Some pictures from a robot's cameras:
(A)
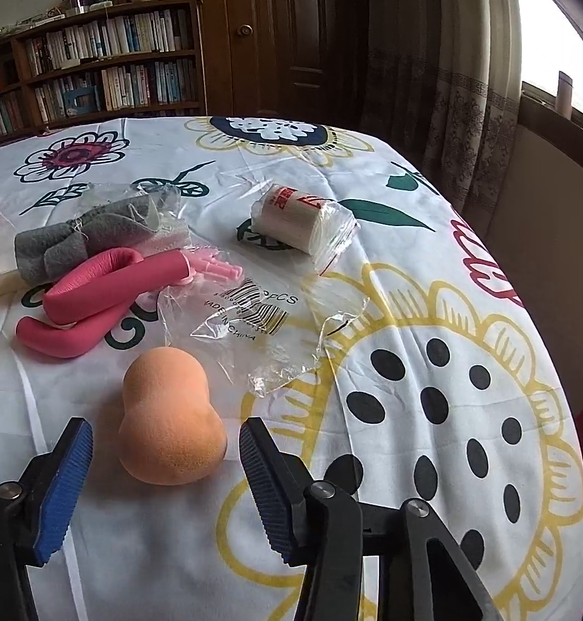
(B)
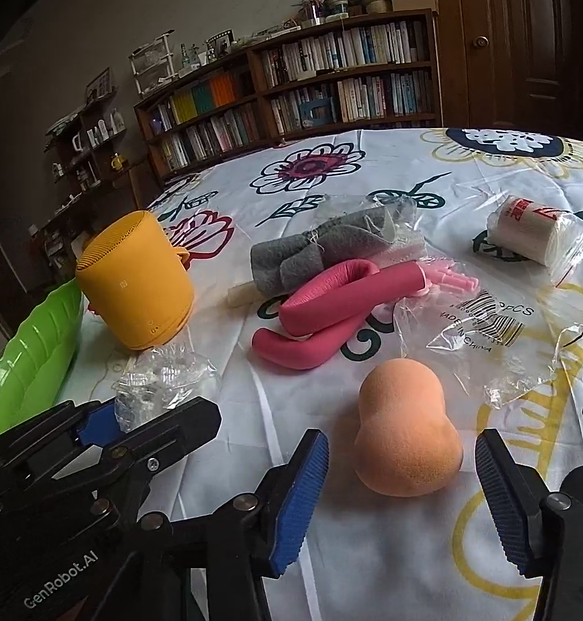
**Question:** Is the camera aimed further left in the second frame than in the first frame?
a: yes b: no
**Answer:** a: yes

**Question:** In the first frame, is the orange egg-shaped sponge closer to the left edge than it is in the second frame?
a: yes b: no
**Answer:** a: yes

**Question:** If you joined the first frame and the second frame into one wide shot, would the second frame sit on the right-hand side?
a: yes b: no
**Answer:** b: no

